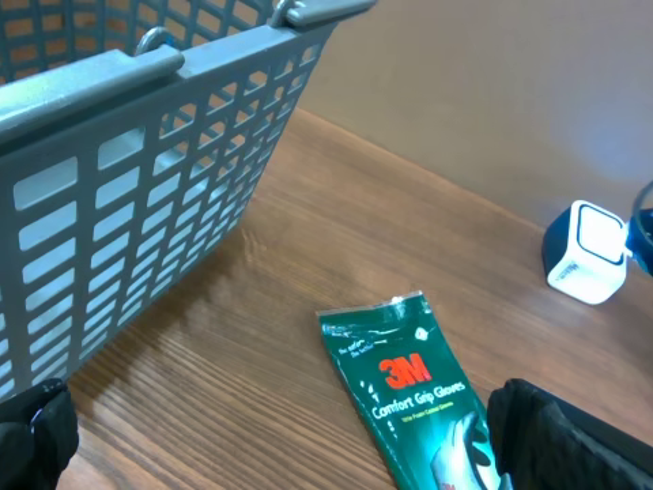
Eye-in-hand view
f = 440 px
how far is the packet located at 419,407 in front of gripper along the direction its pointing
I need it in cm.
approximately 22.8 cm
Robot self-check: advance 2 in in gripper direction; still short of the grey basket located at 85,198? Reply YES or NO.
YES
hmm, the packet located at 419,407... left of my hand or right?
right
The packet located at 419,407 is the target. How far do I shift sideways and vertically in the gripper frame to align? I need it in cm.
right 12.2 cm and down 23.8 cm
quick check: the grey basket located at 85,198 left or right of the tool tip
left
